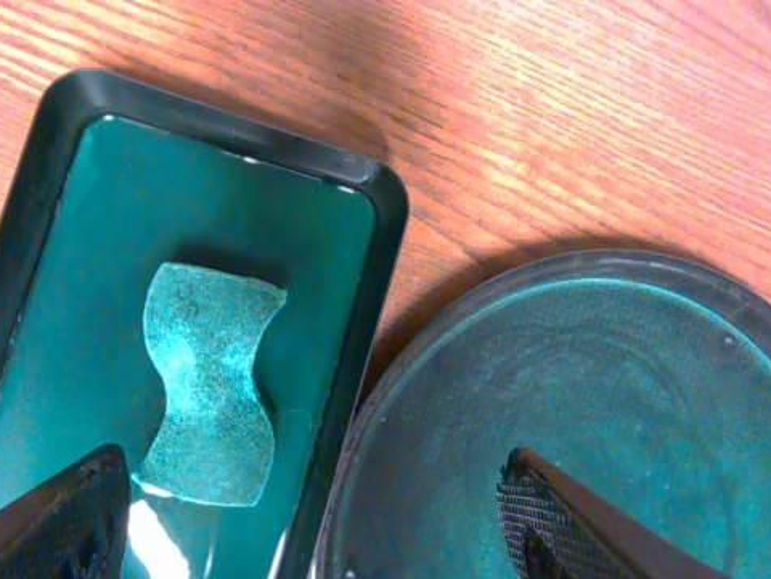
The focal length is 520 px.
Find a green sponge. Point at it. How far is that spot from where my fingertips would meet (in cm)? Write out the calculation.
Where the fingertips would meet: pixel (310, 474), depth ≈ 9.5 cm
Green sponge: pixel (209, 307), depth ≈ 25.6 cm
Ahead = object depth − fingertip depth = 25.6 − 9.5 = 16.1 cm
Right of the fingertips ≈ -5.1 cm
Down from the fingertips ≈ -2.5 cm
Total distance = √(ahead² + right² + down²) = √(16.1² + (-5.1)² + (-2.5)²) = 17.1 cm
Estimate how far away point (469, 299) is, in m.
0.299
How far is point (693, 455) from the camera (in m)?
0.323
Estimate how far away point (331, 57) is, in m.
0.309
